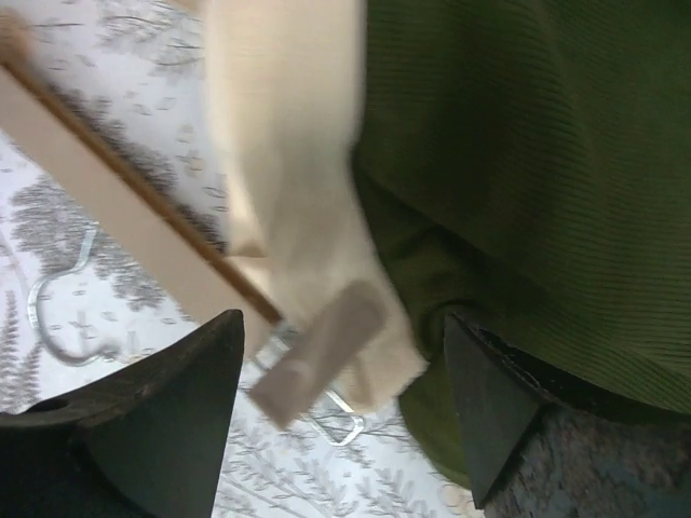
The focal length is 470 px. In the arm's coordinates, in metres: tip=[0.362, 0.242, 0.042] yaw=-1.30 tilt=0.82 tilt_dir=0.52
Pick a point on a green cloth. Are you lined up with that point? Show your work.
Green cloth: pixel (574, 159)
Going straight down, the gripper lands at: (359, 306)
Error right in the image: about 0.065 m
Error up in the image: about 0.047 m
Image right, in the arm's axes = (cos(yaw), sin(yaw)) = (cos(-1.30), sin(-1.30)) = (0.267, -0.964)
Image up, in the arm's axes = (-sin(yaw), cos(yaw)) = (0.964, 0.267)
Move = error right * image right + error up * image up = 0.065 * (0.267, -0.964) + 0.047 * (0.964, 0.267) = (0.063, -0.050) m
Goal = tip + move = (0.362, 0.242) + (0.063, -0.050) = (0.425, 0.192) m
Distance to move = sqrt(0.063^2 + (-0.050)^2) = 0.080 m
Lined up (within 0.02 m)? 0.080 >= 0.02, so no
